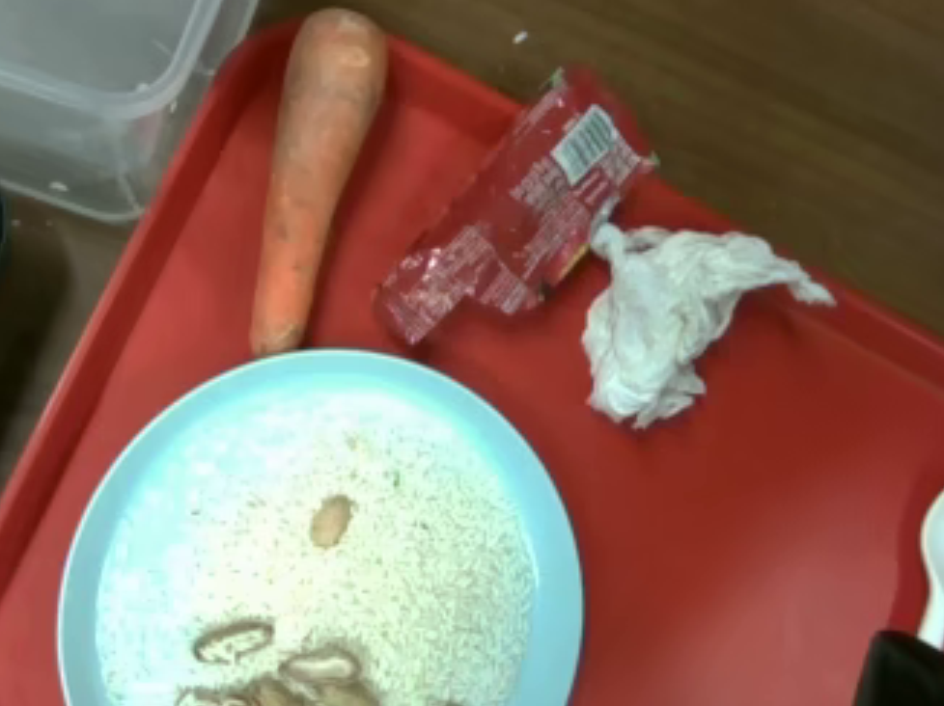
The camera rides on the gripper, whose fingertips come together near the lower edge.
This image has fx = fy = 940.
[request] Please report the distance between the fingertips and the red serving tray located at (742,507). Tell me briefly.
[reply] 33.4 cm in a straight line.
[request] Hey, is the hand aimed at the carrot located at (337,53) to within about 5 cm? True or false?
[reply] true
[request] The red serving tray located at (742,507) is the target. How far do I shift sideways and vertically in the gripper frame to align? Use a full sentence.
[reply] It's 14.2 cm to the right and 16.1 cm down in the gripper's frame.
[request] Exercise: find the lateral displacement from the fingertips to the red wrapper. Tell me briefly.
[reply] 3.5 cm to the right or so.
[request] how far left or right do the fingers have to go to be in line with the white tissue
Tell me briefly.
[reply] It comes to 10.8 cm to the right.
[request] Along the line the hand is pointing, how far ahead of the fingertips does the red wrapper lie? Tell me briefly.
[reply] 26.3 cm more.
